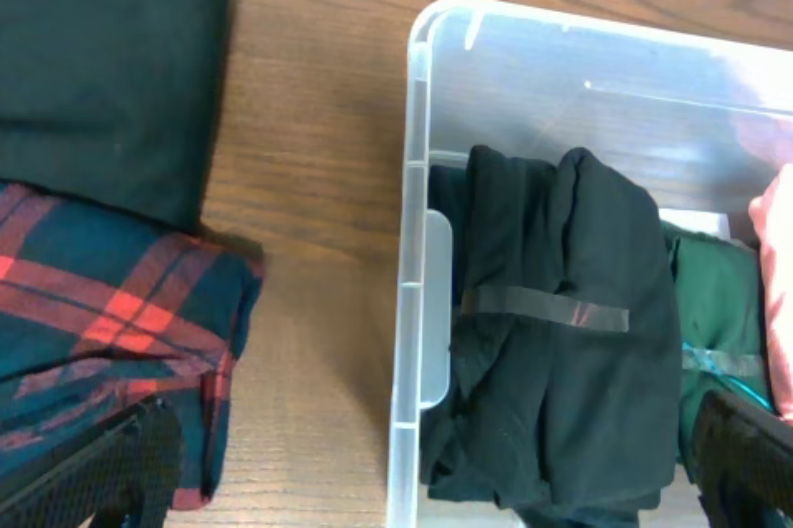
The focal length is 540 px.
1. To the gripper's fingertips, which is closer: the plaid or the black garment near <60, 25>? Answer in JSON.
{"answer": "plaid"}
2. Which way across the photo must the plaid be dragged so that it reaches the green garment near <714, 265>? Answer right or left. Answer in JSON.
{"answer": "right"}
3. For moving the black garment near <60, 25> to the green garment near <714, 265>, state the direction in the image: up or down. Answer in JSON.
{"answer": "down"}
